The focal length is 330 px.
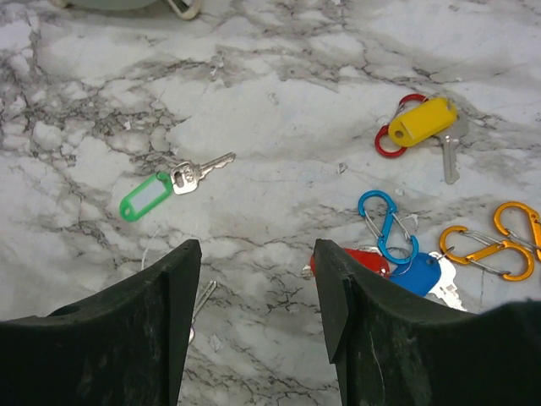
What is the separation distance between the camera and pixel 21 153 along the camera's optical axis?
0.301 meters

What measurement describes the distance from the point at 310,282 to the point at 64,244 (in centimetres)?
19.8

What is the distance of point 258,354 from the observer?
8.25 inches

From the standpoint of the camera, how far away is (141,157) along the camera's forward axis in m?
0.271

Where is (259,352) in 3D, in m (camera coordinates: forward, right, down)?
(0.210, -0.008, 0.093)

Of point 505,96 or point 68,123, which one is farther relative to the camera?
point 68,123

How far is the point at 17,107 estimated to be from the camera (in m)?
0.319

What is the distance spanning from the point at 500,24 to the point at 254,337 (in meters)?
0.279

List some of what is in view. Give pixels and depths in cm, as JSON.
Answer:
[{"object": "blue-tagged key", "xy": [418, 275], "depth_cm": 19.8}, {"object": "yellow-tagged key", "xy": [421, 123], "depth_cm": 21.8}, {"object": "red-tagged key", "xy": [355, 260], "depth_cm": 11.3}]

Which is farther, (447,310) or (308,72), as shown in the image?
(308,72)

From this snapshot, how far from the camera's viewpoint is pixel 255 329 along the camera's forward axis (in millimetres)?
214

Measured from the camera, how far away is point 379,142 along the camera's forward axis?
0.231m

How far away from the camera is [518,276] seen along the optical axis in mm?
188

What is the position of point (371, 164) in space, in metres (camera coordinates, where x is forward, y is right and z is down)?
(0.228, 0.068, -0.027)

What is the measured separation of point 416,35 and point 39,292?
351mm

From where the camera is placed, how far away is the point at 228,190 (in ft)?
0.807

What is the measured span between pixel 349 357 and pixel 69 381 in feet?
0.219

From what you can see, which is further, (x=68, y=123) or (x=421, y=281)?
(x=68, y=123)
